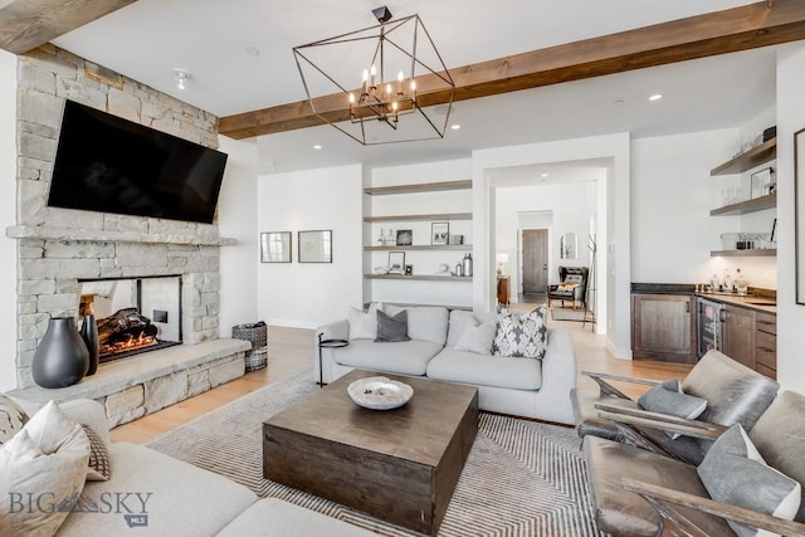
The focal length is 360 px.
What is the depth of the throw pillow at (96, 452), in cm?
139.6
